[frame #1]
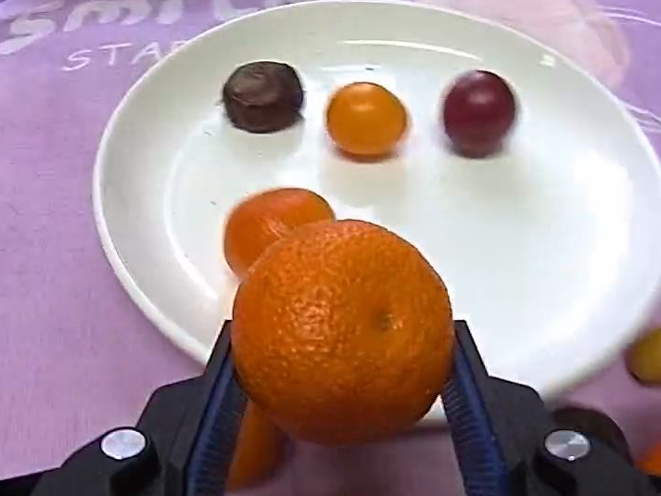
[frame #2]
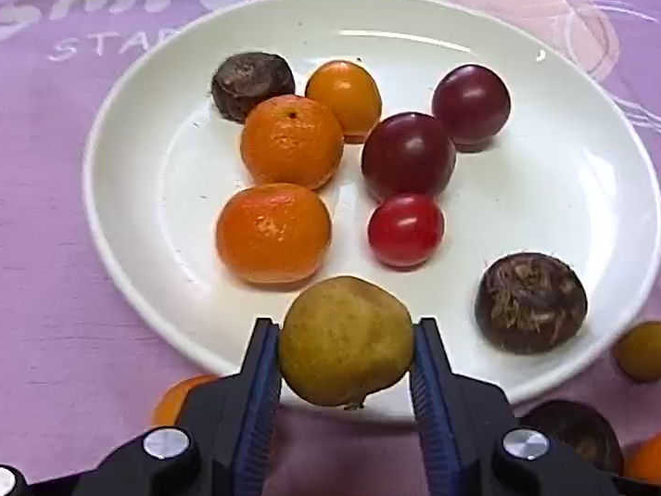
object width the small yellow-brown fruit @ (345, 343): 2.7 cm
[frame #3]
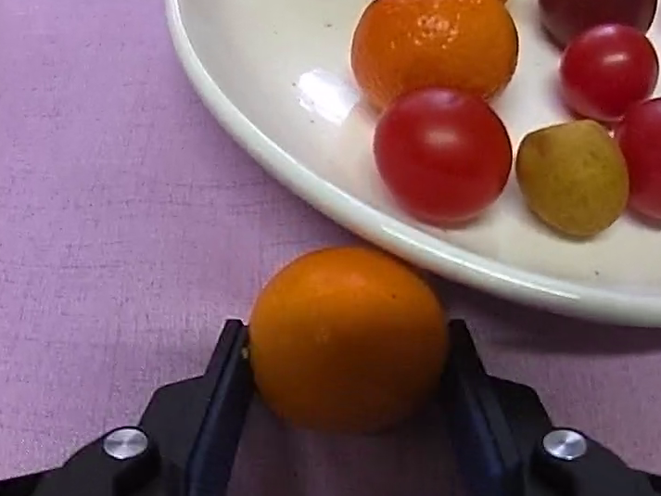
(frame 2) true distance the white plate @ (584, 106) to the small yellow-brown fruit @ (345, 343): 23.1 cm
